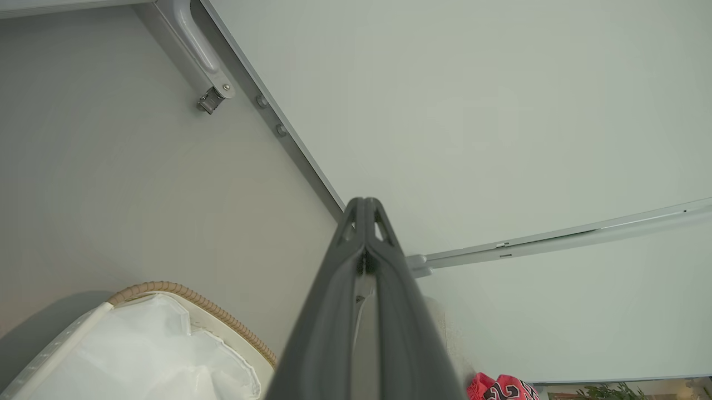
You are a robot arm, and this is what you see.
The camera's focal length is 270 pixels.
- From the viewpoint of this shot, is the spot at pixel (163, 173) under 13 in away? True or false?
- False
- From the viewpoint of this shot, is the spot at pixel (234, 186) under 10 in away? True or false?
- False
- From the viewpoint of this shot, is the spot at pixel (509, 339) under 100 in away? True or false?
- True
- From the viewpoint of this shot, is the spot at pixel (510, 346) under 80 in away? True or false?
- True
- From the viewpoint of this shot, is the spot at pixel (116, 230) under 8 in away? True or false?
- False
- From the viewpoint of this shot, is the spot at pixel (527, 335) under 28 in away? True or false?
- False
